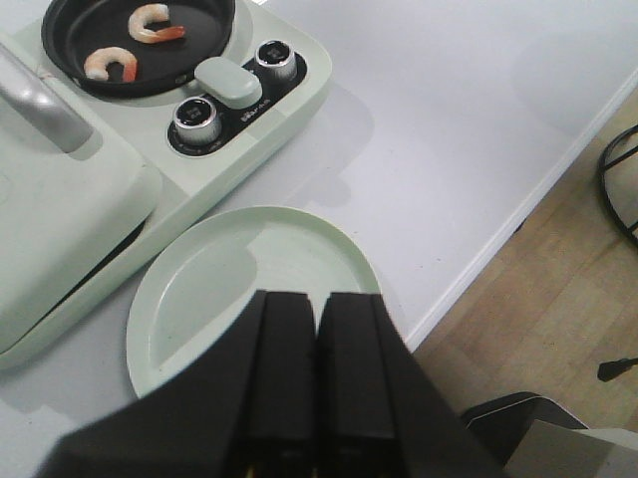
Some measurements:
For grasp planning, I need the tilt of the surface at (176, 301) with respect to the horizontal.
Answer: 6°
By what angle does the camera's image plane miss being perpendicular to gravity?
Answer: 26°
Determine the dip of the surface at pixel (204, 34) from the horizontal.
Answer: 3°
